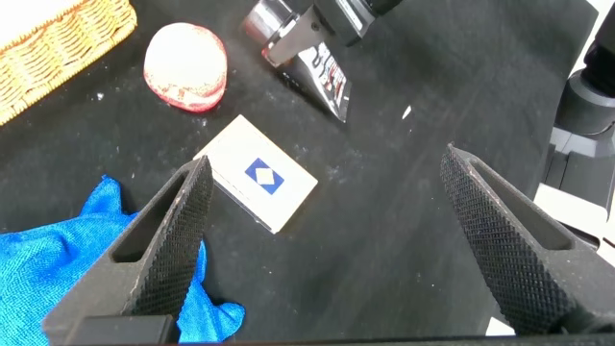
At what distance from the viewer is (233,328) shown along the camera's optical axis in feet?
0.79

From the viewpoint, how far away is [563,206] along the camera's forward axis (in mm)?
427

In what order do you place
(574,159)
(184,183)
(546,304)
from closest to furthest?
(546,304) < (184,183) < (574,159)

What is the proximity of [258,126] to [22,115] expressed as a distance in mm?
196

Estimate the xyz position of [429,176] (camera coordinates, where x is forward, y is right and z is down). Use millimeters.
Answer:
(352, 145, 5)

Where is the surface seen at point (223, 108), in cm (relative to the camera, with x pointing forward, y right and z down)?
(30.5, -7.7, -6.3)

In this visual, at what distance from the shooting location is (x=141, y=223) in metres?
0.08

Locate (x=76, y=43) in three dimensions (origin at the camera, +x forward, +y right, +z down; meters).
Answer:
(0.253, -0.186, -0.106)

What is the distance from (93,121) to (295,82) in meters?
0.19

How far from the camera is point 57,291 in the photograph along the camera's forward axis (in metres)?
0.17

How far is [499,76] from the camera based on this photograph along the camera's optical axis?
17.21 inches

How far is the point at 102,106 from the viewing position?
0.893 ft

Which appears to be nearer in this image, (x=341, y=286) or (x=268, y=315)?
(x=268, y=315)

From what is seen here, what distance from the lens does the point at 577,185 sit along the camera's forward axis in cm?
45.4

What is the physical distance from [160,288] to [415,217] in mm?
300

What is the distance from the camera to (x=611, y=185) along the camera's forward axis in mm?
462

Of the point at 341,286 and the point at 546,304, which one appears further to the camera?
the point at 341,286

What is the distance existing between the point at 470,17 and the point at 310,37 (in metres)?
0.34

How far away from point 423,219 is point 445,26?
288mm

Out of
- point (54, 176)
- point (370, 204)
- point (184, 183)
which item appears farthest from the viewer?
point (370, 204)

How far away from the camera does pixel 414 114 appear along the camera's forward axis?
0.37 meters

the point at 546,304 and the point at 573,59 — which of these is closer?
the point at 546,304

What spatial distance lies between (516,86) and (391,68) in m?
0.20
